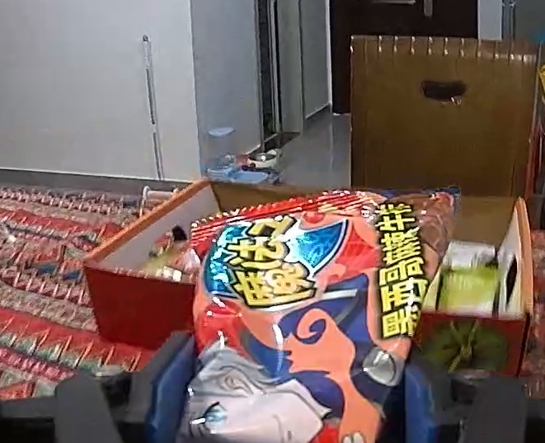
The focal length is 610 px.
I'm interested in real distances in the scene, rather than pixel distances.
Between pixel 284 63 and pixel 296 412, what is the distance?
412.1 centimetres

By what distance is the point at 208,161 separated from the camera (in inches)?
122.60

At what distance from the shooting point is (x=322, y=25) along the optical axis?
15.250ft

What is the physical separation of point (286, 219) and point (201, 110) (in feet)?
9.594

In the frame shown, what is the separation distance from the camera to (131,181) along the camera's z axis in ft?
10.496

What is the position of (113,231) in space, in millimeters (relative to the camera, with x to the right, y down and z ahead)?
(-186, 12, 703)

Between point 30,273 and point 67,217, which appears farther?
point 67,217

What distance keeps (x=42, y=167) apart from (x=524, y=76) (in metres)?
2.941

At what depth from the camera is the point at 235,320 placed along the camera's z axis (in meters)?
0.130

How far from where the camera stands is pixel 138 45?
9.574 ft

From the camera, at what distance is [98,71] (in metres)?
3.048

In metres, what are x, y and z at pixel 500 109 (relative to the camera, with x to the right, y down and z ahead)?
(0.450, -0.220, 1.141)

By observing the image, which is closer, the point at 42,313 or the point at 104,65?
the point at 42,313

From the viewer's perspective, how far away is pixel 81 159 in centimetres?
328.5

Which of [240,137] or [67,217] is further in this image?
[240,137]

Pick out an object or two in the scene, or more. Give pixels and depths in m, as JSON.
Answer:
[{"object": "red bag", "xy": [306, 315], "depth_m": 0.128}]

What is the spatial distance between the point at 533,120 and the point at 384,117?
30.5cm

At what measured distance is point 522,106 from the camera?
1123mm
